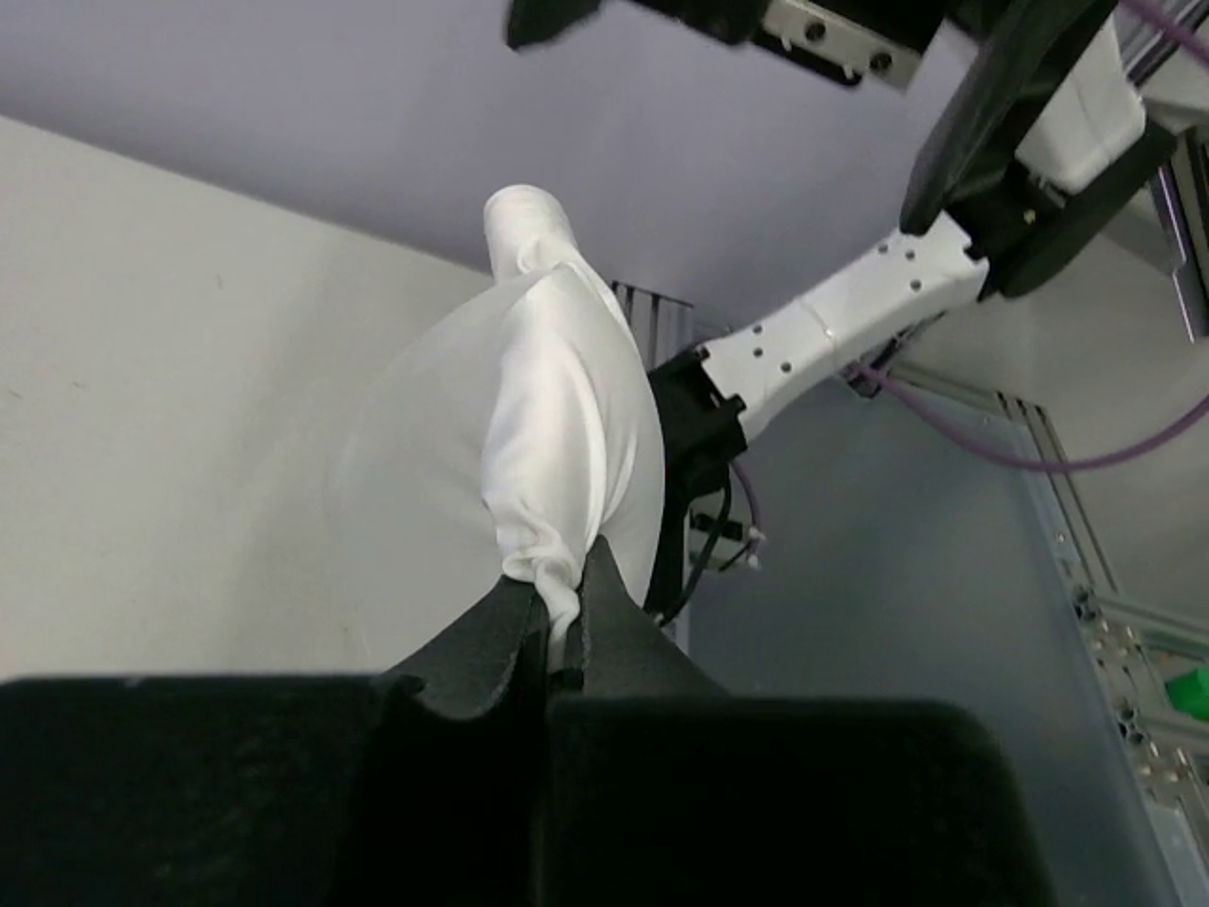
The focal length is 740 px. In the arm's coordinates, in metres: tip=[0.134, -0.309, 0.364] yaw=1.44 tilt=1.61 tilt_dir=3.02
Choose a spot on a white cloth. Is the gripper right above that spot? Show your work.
White cloth: at (505, 444)
Spot straight below the gripper: (572, 546)
Gap right in the picture ≈ -0.019 m
Gap up in the picture ≈ 0.004 m
Picture right, in the arm's axes = (cos(yaw), sin(yaw)) = (cos(1.44), sin(1.44)) = (0.130, 0.991)
Picture up, in the arm's axes = (-sin(yaw), cos(yaw)) = (-0.991, 0.130)
Move = gap right × picture right + gap up × picture up = -0.019 × (0.130, 0.991) + 0.004 × (-0.991, 0.130) = (-0.006, -0.018) m
New position = tip + move = (0.134, -0.309) + (-0.006, -0.018) = (0.128, -0.327) m
Length of the move = √((-0.006)² + (-0.018)²) = 0.019 m
Lined up (within 0.02 m)? 0.019 < 0.02, so yes
